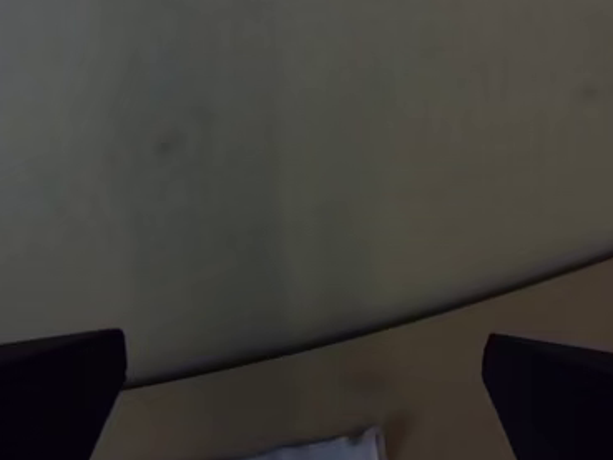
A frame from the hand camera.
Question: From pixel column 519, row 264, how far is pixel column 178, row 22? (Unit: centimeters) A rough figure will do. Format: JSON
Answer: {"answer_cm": 29}

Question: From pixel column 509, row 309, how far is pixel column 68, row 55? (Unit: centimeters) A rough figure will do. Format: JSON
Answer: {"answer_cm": 33}

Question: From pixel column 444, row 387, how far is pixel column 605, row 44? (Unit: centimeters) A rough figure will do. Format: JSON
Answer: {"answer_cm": 24}

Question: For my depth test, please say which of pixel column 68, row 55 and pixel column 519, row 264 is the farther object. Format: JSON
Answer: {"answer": "pixel column 519, row 264"}

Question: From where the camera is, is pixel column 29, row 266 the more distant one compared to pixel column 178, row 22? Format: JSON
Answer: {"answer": true}

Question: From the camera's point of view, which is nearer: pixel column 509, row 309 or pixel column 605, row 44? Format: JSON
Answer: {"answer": "pixel column 605, row 44"}

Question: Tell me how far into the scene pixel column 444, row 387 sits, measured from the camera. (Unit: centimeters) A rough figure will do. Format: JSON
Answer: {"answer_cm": 36}

